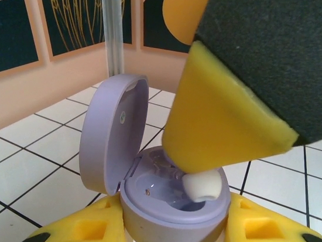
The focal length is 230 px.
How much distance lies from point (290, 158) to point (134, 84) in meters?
0.468

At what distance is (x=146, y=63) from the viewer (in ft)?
2.530

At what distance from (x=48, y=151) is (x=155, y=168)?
41.6cm

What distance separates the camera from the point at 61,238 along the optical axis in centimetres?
6.1

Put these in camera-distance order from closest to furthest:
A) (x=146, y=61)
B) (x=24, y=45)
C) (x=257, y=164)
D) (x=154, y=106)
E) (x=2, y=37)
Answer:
1. (x=257, y=164)
2. (x=2, y=37)
3. (x=24, y=45)
4. (x=154, y=106)
5. (x=146, y=61)

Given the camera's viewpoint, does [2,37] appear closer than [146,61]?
Yes

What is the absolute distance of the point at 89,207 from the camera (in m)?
0.077

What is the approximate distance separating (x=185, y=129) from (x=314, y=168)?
47.4cm

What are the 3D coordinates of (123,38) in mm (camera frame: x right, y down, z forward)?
(-122, -272, 770)

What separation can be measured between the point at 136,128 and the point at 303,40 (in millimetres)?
81

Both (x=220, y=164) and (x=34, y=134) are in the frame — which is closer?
(x=220, y=164)

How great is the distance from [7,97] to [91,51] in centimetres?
28.7

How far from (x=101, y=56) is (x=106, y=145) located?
749 mm

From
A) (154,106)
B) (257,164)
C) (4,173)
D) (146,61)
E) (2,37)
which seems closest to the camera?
(4,173)

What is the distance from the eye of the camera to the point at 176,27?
26.58 inches

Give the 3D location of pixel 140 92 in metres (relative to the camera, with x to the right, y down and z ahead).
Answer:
(-0.009, -0.013, 0.104)

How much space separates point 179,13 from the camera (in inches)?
25.84

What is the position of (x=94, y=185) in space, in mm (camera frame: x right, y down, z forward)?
(-20, 20, 71)

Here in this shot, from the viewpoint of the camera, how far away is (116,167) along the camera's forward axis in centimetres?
8.6

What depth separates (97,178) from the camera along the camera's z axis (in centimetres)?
6.8

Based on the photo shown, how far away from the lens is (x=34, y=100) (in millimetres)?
578

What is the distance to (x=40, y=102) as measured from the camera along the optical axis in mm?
595

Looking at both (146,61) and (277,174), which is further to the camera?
(146,61)
